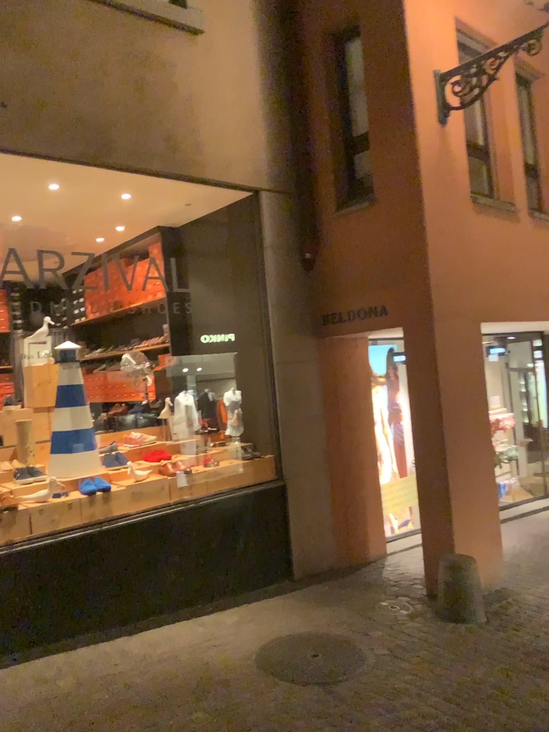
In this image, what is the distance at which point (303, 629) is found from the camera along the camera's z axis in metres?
4.07

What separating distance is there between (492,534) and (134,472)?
292 centimetres

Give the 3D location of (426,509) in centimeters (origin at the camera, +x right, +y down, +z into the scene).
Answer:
(121, 119, 479)

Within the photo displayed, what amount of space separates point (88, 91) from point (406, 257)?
8.66 ft

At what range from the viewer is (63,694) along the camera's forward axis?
10.6 feet

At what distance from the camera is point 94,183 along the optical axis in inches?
178

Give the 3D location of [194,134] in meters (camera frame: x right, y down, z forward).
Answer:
(-0.63, -1.78, 4.84)

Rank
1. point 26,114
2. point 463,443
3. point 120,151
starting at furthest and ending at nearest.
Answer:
point 463,443 > point 120,151 > point 26,114

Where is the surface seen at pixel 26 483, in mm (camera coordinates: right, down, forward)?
(-1709, 864, 4195)

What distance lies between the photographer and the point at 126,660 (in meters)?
3.62

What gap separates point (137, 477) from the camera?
4.53 meters

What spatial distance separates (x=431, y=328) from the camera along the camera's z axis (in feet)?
15.6

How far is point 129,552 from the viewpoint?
4.30 metres

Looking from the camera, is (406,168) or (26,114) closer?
(26,114)

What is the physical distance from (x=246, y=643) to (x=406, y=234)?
3191mm

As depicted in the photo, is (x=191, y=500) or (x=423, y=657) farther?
(x=191, y=500)

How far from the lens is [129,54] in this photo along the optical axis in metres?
4.50

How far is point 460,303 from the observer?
487 cm

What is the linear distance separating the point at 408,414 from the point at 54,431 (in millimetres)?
2735

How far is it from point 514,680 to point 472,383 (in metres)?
2.15

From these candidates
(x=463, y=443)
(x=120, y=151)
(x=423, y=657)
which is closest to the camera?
(x=423, y=657)

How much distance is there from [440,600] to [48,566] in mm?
2744

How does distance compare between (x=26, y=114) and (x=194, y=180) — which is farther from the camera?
(x=194, y=180)
